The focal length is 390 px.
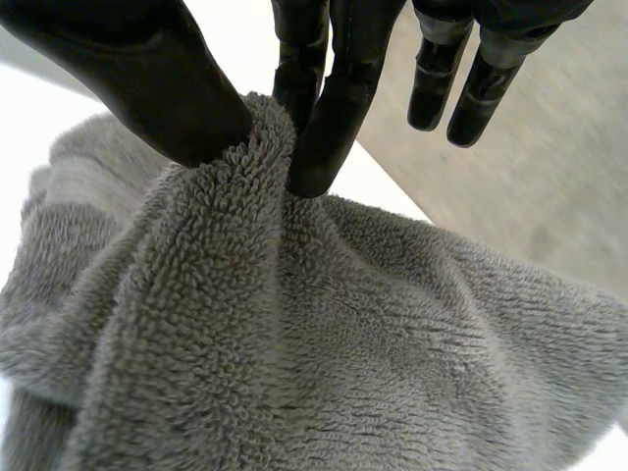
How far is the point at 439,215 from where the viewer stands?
28.69 inches

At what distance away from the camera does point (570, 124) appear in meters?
0.591

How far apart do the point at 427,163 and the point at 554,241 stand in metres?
0.275

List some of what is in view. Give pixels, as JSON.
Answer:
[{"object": "towel", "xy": [245, 324]}]

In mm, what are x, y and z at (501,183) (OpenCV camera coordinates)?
(325, -84, 654)

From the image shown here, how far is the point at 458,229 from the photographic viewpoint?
0.697 metres

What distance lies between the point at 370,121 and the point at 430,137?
0.173 m

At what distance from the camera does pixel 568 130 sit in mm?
592

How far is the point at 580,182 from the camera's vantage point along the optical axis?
1.869 feet

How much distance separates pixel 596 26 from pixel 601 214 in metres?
0.295

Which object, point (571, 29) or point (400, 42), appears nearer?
point (571, 29)

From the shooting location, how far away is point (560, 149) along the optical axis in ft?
1.956

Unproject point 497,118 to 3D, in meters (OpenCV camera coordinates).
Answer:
(0.330, -0.201, 0.676)

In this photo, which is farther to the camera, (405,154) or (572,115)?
(405,154)

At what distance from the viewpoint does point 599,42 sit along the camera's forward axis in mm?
581

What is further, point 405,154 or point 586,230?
point 405,154

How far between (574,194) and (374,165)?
14.39 inches

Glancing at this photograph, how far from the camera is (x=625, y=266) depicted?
20.33 inches
